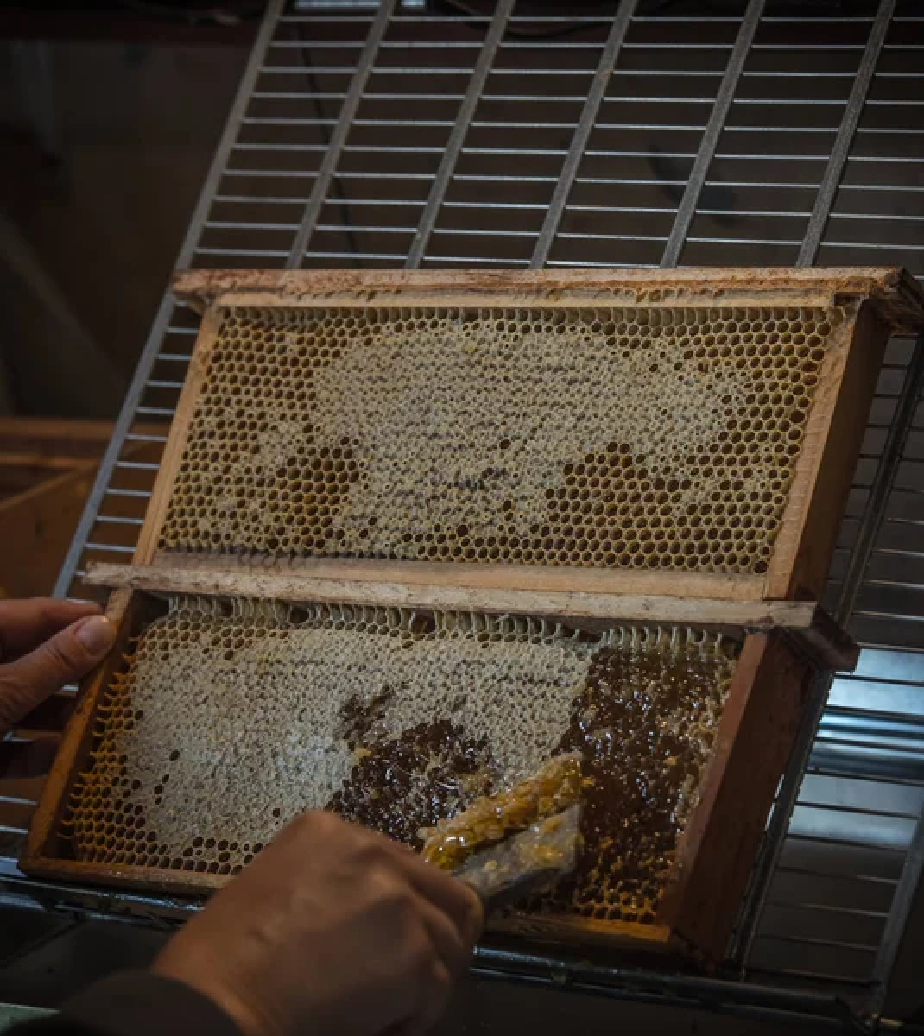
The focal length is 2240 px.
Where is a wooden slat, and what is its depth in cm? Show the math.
Position in the image: (494, 600)
Endpoints: (90, 568), (852, 641)
Apparent span = sqrt((852 - 90)^2 + (641 - 568)^2) = 765 px
Real span ≈ 47.1 cm
Depth = focal length * real span / apparent span = 2240 * 47.1 / 765 = 137.9 cm
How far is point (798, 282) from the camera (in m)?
1.388
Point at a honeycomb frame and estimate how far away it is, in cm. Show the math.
Position in the image: (684, 879)
Endpoints: (49, 789), (767, 803)
Apparent span = sqrt((767 - 49)^2 + (803 - 789)^2) = 718 px
Real span ≈ 42.2 cm
Depth = focal length * real span / apparent span = 2240 * 42.2 / 718 = 131.7 cm
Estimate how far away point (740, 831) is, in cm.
132.1
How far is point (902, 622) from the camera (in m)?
1.925
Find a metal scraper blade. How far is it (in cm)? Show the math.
Position in the image: (525, 860)
Endpoints: (475, 890), (579, 824)
Apparent span = sqrt((579 - 475)^2 + (890 - 824)^2) = 123 px
Real span ≈ 6.9 cm
Depth = focal length * real span / apparent span = 2240 * 6.9 / 123 = 125.7 cm
